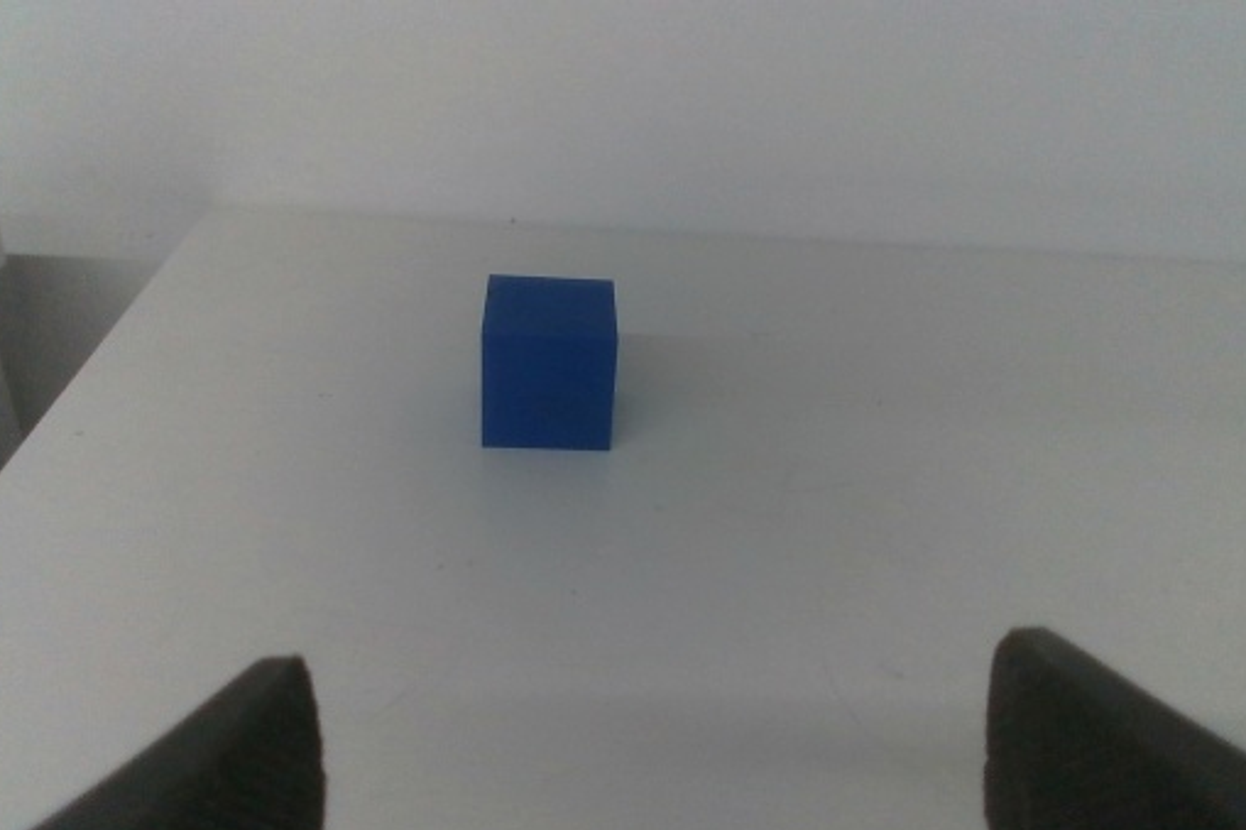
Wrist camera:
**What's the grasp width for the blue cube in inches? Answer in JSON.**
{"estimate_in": 2.0}

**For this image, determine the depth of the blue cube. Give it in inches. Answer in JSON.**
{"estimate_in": 16.3}

